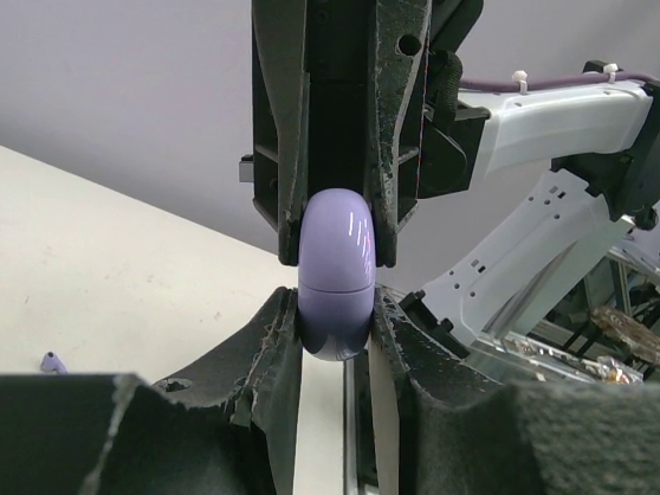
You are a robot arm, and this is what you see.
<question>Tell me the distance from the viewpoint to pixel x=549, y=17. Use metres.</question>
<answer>0.625 m</answer>
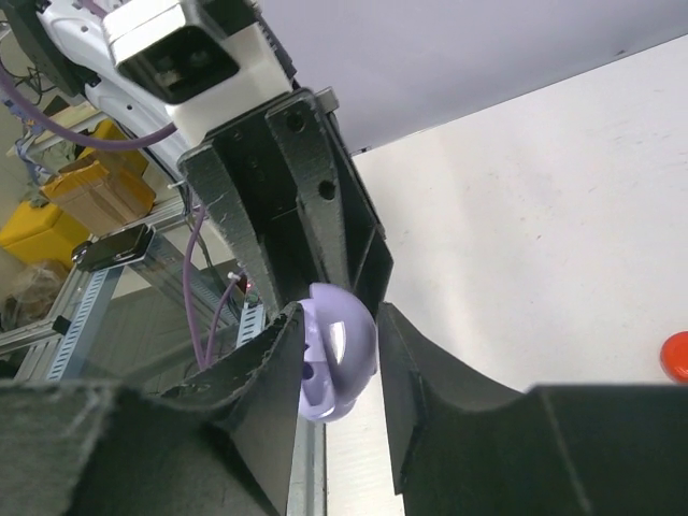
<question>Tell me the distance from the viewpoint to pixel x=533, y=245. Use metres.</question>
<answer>0.477 m</answer>
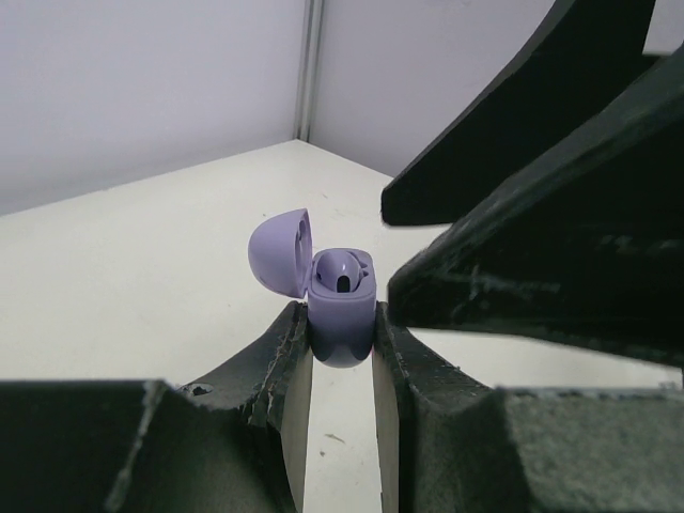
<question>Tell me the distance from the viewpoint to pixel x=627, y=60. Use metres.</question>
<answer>0.120 m</answer>
